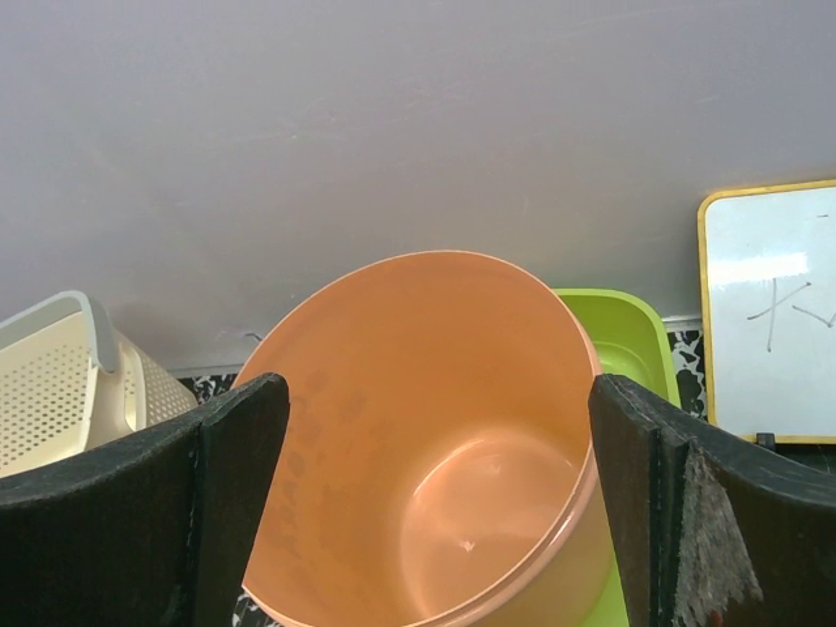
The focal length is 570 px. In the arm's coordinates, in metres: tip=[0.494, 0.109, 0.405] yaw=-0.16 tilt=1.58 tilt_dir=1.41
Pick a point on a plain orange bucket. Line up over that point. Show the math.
Plain orange bucket: pixel (434, 528)
Where the gripper would land: (544, 552)
Error right in the picture ≈ -0.136 m
Error up in the picture ≈ 0.103 m
Picture right, in the arm's axes = (cos(yaw), sin(yaw)) = (cos(-0.16), sin(-0.16)) = (0.987, -0.159)
Picture up, in the arm's axes = (-sin(yaw), cos(yaw)) = (0.159, 0.987)
Move = error right · picture right + error up · picture up = -0.136 · (0.987, -0.159) + 0.103 · (0.159, 0.987) = (-0.118, 0.123) m
Target = tip + move = (0.494, 0.109) + (-0.118, 0.123) = (0.376, 0.232) m
Length of the move = √((-0.118)² + 0.123²) = 0.170 m
Lined up before moving (within 0.02 m)? 0.170 ≥ 0.02, so no
